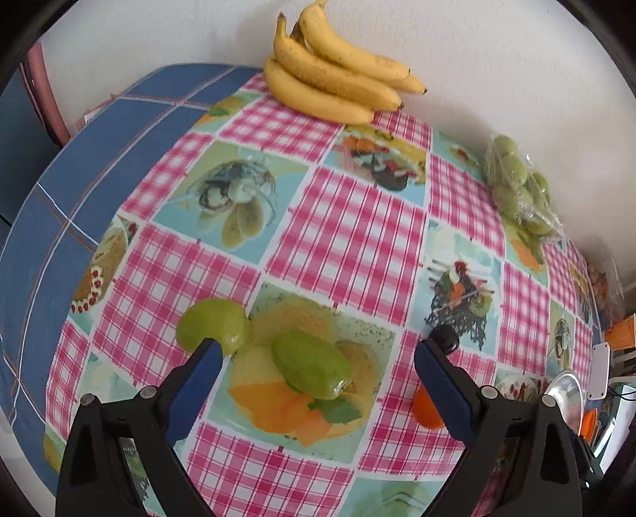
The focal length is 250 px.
camera to the spot at 250,298 distance pls
[centimetres] Don't use digits.
=> Eighteen centimetres
Find the distance between the round green fruit near 214,326 and the camera. [centimetres] Don't use digits.
=> Fourteen centimetres
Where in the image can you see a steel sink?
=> Not in frame
How much distance lies between the spot at 210,232 and the oblong green fruit near 310,366, point to point (centimetres)? Don't use digits.
=> Fourteen centimetres
Less than 40 centimetres between the lens and the spot at 415,208?
=> Yes
